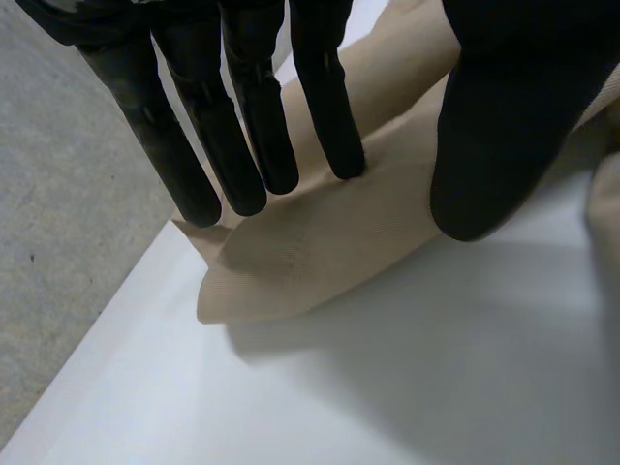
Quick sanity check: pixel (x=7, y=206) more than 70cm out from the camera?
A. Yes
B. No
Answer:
B.
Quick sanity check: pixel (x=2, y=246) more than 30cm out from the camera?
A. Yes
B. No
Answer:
A.
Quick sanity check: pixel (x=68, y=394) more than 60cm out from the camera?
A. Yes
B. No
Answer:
B.
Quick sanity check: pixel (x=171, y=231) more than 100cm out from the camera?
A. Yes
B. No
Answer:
B.
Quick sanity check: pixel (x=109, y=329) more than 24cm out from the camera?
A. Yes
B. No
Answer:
A.
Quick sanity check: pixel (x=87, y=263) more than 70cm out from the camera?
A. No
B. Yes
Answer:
A.
